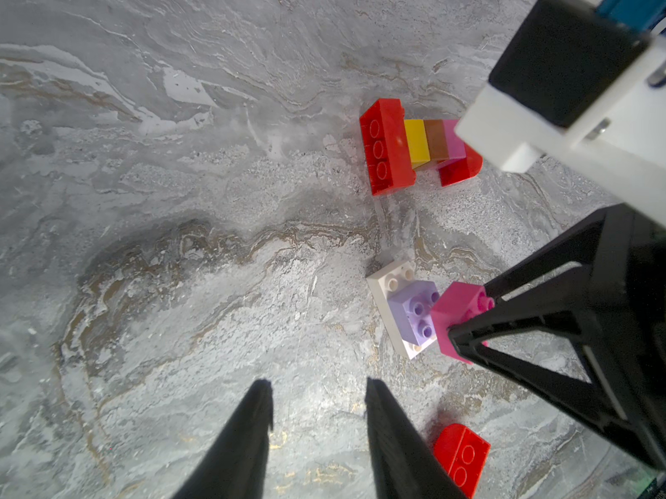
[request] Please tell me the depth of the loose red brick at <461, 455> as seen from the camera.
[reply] About 23.4 centimetres
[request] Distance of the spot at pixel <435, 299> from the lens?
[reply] About 21.2 centimetres
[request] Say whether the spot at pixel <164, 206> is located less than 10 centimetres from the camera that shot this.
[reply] No
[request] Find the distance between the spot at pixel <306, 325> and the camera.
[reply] About 20.9 centimetres
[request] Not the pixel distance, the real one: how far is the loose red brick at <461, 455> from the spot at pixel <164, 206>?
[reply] About 28.1 centimetres
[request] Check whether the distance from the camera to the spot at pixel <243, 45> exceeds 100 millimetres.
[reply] Yes
